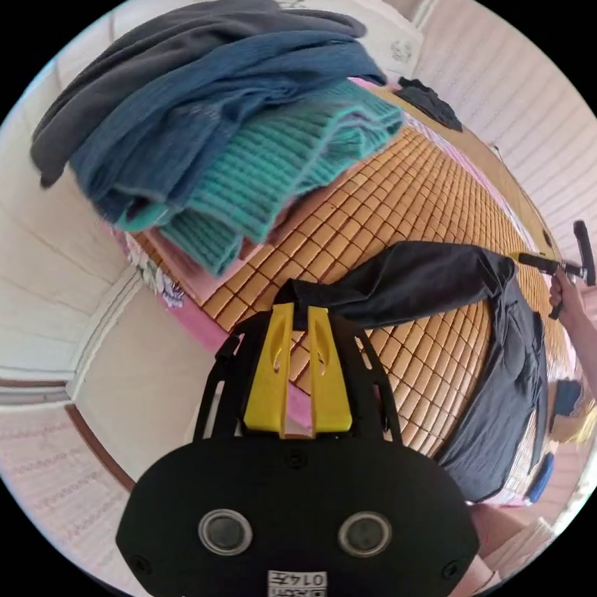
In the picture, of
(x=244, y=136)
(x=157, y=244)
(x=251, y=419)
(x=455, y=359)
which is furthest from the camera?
(x=455, y=359)

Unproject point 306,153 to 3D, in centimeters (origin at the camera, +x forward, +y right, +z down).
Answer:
(12.4, 0.6, -10.8)

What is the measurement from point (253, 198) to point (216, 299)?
0.549 feet

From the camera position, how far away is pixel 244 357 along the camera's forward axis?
3.29 inches

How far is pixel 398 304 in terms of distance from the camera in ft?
0.953

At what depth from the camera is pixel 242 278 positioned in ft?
0.897

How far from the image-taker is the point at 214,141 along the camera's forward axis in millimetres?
99

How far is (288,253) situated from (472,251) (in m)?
0.428

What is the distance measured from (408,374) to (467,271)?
10.56 inches

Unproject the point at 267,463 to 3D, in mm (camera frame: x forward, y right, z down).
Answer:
(43, -9, 46)

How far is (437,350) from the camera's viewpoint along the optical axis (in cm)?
28.2

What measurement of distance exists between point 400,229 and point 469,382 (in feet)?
1.095

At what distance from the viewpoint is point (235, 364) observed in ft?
0.262

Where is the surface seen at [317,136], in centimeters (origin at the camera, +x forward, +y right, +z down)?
(11.5, 1.3, -11.9)

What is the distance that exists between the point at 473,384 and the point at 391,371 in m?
0.216

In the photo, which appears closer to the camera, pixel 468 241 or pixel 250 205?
pixel 250 205

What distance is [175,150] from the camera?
83mm

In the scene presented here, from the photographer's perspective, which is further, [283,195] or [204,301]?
[204,301]

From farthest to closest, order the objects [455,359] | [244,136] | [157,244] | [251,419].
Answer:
[455,359], [157,244], [244,136], [251,419]

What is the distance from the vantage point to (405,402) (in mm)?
255

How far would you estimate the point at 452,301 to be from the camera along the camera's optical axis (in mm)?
301

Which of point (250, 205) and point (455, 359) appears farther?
point (455, 359)

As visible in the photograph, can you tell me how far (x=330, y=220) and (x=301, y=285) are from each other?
0.134 metres
